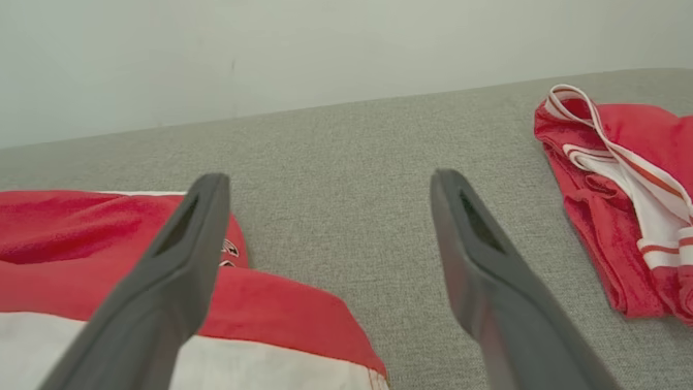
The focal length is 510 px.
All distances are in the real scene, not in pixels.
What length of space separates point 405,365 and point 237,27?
1.673 ft

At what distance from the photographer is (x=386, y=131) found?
1.322 feet

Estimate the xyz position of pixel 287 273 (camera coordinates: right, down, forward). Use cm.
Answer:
(-3.2, 4.2, 27.4)

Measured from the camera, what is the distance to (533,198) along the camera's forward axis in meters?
0.302

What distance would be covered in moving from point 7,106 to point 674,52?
0.880m

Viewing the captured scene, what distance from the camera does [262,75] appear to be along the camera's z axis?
64.7 centimetres

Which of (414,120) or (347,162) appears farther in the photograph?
(414,120)

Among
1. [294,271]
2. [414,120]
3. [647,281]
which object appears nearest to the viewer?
[647,281]

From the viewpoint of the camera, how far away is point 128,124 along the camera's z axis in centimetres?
68.5

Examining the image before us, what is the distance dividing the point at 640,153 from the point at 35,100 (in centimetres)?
70.8

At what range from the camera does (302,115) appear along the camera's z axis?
468mm

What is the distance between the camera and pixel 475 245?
89mm

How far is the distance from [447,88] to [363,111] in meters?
0.240

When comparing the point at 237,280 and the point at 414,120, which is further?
the point at 414,120

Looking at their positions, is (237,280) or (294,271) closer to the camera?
(237,280)

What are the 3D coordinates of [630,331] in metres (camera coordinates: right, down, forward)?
(0.125, 0.060, 0.223)

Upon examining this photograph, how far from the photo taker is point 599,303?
9.32 inches

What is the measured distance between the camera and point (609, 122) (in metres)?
0.305

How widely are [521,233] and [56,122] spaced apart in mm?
651

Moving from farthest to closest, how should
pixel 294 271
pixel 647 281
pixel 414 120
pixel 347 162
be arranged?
1. pixel 414 120
2. pixel 347 162
3. pixel 294 271
4. pixel 647 281

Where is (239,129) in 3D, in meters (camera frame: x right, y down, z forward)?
(-0.097, -0.060, 0.451)

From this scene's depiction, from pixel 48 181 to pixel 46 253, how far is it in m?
0.158

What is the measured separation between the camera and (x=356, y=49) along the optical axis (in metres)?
0.628
